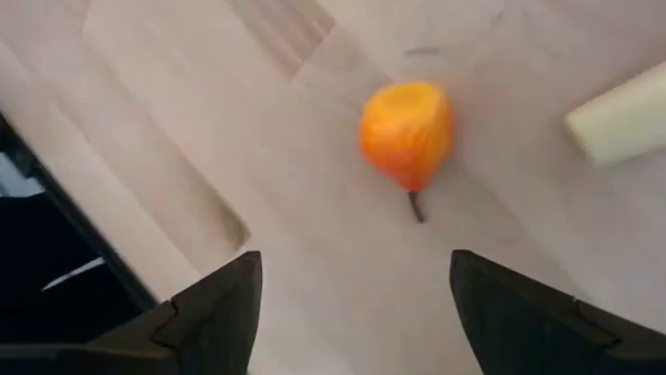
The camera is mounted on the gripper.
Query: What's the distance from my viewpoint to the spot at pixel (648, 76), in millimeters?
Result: 104
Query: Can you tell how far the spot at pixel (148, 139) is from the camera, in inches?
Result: 7.8
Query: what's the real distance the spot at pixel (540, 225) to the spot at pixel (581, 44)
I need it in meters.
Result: 0.057
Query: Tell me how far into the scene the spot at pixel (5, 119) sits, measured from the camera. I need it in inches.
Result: 9.2
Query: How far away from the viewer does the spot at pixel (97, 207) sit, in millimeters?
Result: 234
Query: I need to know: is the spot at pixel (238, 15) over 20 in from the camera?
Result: No.
